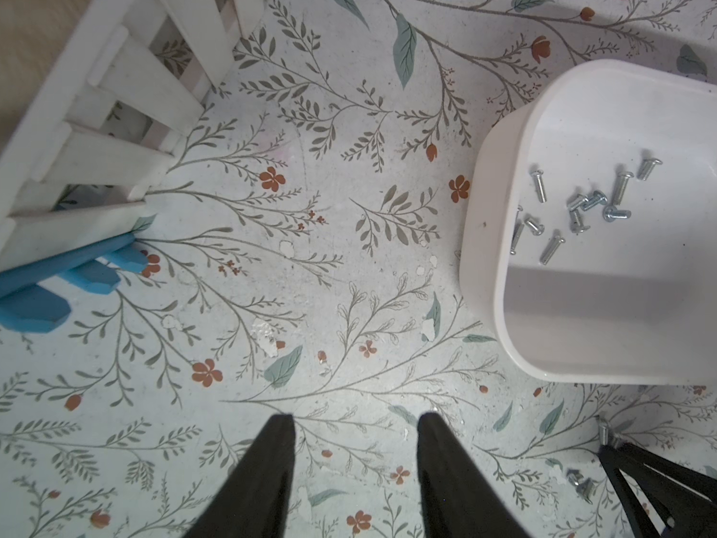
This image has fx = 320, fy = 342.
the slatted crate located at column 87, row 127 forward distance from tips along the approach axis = 4.9 cm.
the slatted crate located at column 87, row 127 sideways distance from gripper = Left by 8.9 cm.
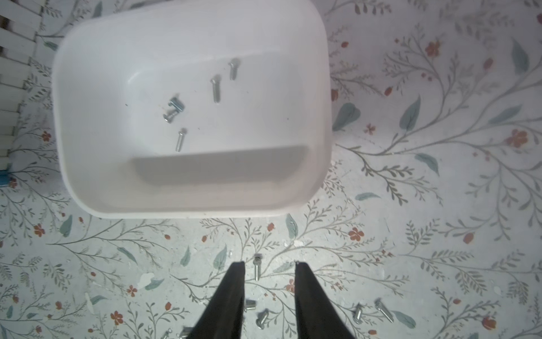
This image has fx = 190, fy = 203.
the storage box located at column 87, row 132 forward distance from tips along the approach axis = 12.6 cm.
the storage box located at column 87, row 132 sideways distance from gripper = Left by 18.9 cm.
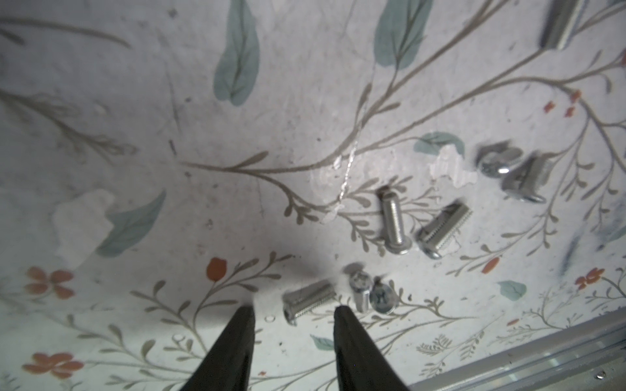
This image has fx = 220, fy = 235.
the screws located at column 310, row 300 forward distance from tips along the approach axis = 0.5 cm.
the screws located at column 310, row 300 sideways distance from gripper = Right by 0.5 cm.
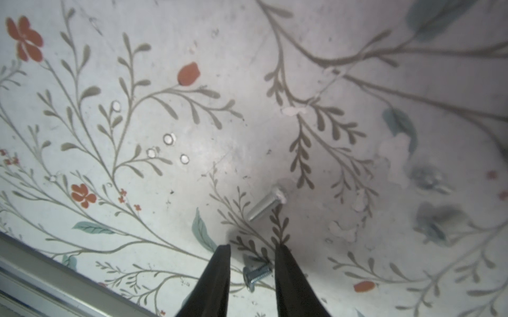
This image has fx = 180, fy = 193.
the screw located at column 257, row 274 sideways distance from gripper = Right by 0.3 cm.
